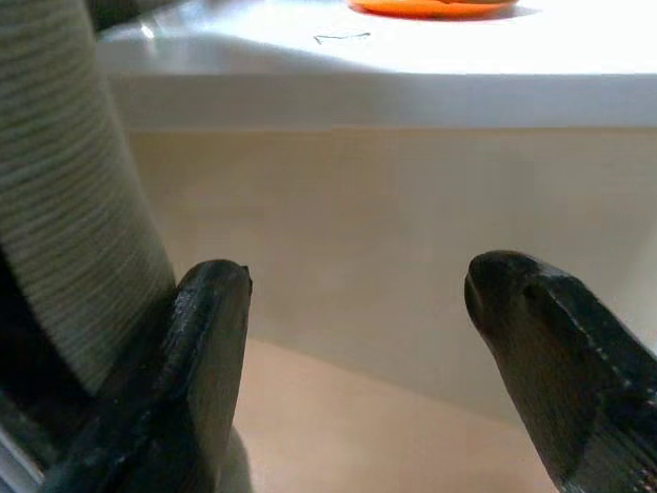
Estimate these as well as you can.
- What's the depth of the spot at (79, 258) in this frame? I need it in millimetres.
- 65 millimetres
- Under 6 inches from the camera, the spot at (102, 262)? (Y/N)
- Y
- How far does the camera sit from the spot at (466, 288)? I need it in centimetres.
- 10.5 centimetres
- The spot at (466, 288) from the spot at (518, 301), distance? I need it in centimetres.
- 2.6 centimetres
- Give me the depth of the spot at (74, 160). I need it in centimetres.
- 6.3 centimetres
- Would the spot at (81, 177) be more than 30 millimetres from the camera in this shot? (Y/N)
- Y
